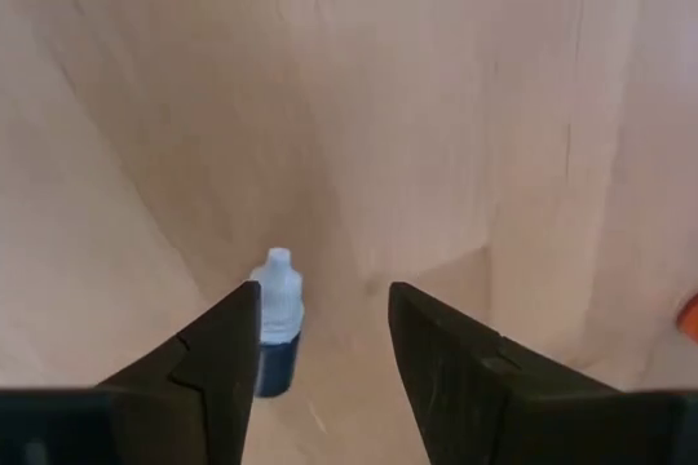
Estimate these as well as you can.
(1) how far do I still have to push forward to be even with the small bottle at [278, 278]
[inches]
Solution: 0.6
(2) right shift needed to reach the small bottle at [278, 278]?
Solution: no
